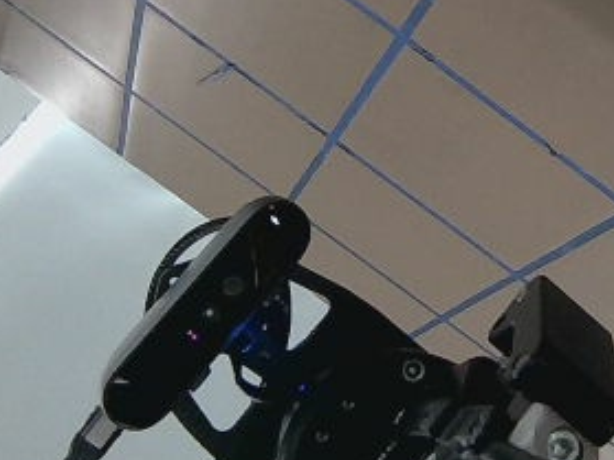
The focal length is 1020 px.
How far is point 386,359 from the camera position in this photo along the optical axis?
1.057 feet

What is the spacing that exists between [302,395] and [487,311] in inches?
34.40

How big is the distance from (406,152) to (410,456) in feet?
2.322

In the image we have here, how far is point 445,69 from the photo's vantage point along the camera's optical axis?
0.825 m

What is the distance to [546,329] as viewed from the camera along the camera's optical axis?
0.253 meters

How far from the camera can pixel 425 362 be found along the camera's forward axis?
0.318m

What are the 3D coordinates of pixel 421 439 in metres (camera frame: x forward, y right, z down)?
(0.293, 0.033, 0.059)

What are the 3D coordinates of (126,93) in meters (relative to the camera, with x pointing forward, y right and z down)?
(1.295, -0.223, -0.170)

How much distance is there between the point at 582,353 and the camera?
255 millimetres

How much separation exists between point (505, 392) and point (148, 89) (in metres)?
1.011

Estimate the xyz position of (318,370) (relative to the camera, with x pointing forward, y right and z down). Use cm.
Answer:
(33.0, 0.4, 4.5)

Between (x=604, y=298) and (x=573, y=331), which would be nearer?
(x=573, y=331)

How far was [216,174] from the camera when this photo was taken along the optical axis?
1336mm

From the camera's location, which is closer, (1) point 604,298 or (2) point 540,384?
(2) point 540,384

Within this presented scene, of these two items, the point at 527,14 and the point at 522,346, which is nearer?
the point at 522,346

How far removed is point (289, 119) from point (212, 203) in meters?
0.380

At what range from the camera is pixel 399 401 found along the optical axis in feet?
1.033

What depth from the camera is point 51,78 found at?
141.0 cm

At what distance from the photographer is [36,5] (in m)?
1.231

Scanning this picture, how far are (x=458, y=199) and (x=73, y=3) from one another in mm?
495

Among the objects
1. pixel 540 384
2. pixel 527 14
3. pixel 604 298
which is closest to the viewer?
pixel 540 384

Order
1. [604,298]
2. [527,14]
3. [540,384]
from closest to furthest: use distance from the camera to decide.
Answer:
[540,384] < [527,14] < [604,298]

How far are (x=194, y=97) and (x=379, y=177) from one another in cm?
25.1
